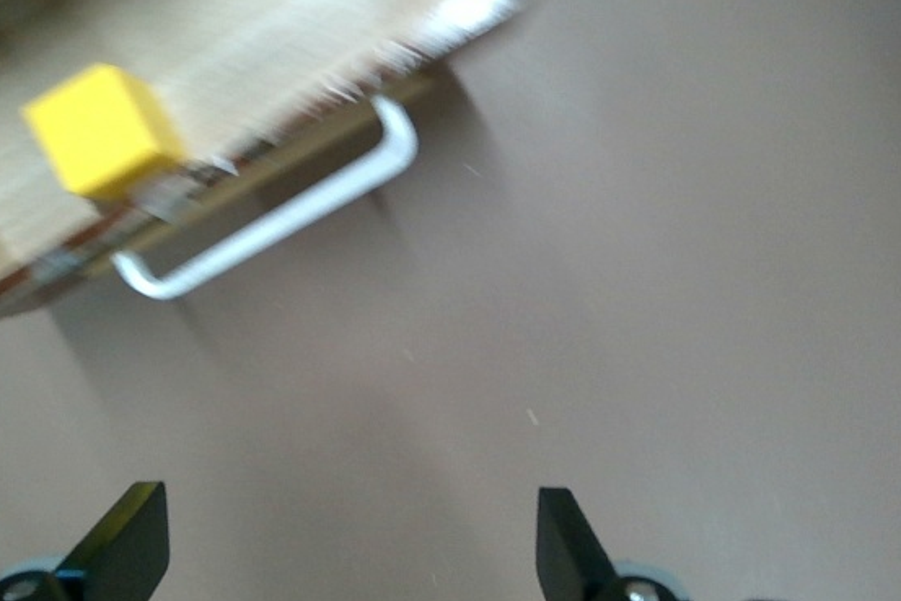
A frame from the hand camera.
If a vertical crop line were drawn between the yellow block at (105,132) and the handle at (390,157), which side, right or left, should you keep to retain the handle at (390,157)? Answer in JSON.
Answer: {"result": "right"}
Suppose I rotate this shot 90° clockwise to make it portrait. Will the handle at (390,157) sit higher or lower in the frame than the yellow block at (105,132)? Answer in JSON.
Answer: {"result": "lower"}
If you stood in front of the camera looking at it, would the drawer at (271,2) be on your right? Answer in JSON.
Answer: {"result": "yes"}
